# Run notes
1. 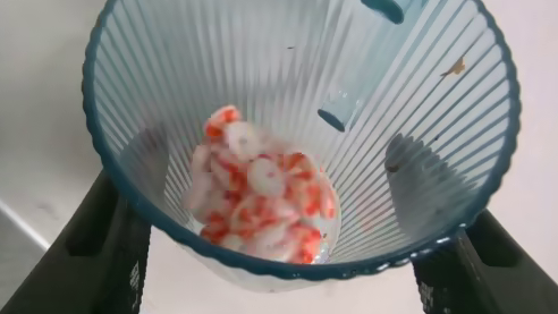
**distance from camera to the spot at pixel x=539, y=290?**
That's 77 mm.

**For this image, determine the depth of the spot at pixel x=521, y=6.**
Around 211 mm.

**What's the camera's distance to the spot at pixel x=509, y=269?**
Maybe 82 mm.

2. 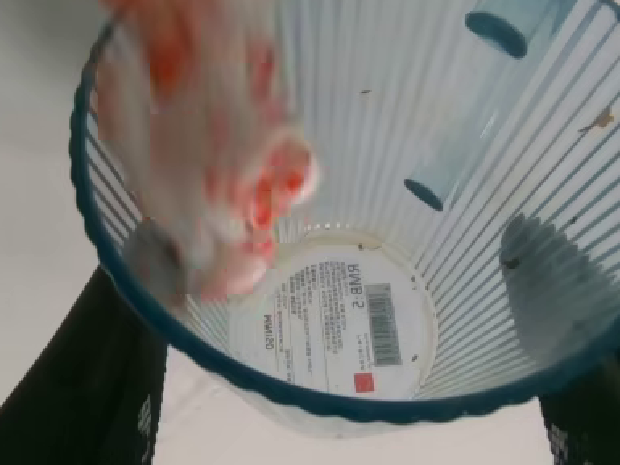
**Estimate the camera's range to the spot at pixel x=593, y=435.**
Approximately 83 mm.

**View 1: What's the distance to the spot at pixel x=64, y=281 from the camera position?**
Roughly 68 mm.

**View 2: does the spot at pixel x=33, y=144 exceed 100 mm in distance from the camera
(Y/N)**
Y.

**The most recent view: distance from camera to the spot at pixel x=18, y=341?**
Around 238 mm.

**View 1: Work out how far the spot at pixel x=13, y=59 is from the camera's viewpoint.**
It's about 197 mm away.

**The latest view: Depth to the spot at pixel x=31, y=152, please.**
About 218 mm.

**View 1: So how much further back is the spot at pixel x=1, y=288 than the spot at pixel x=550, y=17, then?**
That's about 47 mm.

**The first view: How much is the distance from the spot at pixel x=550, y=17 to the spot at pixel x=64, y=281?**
Somewhere around 261 mm.

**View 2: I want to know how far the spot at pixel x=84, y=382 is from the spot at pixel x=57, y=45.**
That's roughly 170 mm.

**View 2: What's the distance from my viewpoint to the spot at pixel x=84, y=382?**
Somewhere near 77 mm.

